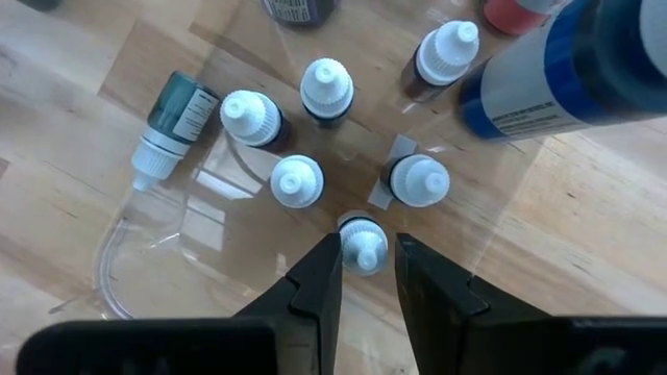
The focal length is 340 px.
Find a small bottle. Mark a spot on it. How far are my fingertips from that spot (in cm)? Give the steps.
Where the fingertips would meet: at (371, 246), depth ≈ 10.9 cm
Small bottle: at (445, 52), depth ≈ 10.5 cm
Ahead = object depth − fingertip depth = 10.5 − 10.9 = -0.4 cm
Right of the fingertips ≈ 2.3 cm
Down from the fingertips ≈ -6.1 cm
Total distance = √(ahead² + right² + down²) = √((-0.4)² + 2.3² + (-6.1)²) = 6.5 cm
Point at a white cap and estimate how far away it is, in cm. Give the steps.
Location: (297, 176)
Opposite edges: (270, 181), (323, 181)
Apparent span = 323 − 270 = 53 px
True span ≈ 1.7 cm
Depth = focal length × true span / apparent span = 340 × 1.7 / 53 = 10.9 cm
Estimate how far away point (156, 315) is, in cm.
15.1
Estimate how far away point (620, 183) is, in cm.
15.3
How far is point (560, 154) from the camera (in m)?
0.15
